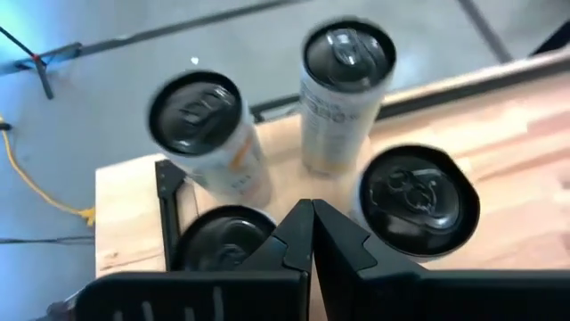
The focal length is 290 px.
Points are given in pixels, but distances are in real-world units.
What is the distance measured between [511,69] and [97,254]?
0.736 metres

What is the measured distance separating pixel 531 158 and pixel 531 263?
0.527 ft

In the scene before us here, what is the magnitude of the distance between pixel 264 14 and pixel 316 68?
1798mm

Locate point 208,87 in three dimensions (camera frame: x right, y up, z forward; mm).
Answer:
(-45, 43, 164)

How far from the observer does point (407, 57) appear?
1.569m

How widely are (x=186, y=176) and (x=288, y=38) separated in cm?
143.6

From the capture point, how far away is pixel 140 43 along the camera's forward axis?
1737 millimetres

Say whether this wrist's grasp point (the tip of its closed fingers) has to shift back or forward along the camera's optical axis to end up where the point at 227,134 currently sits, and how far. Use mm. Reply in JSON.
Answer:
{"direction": "forward", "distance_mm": 43}

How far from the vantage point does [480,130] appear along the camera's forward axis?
1.525 feet

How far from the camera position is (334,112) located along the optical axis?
0.574 feet

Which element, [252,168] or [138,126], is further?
[138,126]

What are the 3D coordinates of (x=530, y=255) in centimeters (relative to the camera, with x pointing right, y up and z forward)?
(33.7, -12.8, 39.4)

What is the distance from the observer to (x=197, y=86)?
0.542 feet

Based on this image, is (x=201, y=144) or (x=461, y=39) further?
(x=461, y=39)

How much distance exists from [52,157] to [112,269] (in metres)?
1.463

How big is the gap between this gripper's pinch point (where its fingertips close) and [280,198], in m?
0.188

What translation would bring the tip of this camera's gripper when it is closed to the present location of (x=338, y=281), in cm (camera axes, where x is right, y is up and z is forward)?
(0.3, -1.0, -3.9)

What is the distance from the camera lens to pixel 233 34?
1.706m

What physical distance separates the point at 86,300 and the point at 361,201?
0.380 ft

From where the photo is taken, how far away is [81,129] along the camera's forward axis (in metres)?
1.548

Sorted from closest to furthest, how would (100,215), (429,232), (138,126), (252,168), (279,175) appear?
1. (429,232)
2. (252,168)
3. (279,175)
4. (100,215)
5. (138,126)

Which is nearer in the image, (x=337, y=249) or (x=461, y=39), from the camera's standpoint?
(x=337, y=249)

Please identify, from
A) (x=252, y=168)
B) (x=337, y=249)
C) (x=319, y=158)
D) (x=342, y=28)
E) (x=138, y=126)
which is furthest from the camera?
(x=138, y=126)

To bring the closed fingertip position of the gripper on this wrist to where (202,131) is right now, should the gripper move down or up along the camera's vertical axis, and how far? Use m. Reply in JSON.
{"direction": "up", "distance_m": 0.036}

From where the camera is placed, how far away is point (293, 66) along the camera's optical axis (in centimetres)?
159.5

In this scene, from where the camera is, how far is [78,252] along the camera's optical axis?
4.280 ft

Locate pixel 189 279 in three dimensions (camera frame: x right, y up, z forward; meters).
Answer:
(-0.012, -0.014, 0.035)
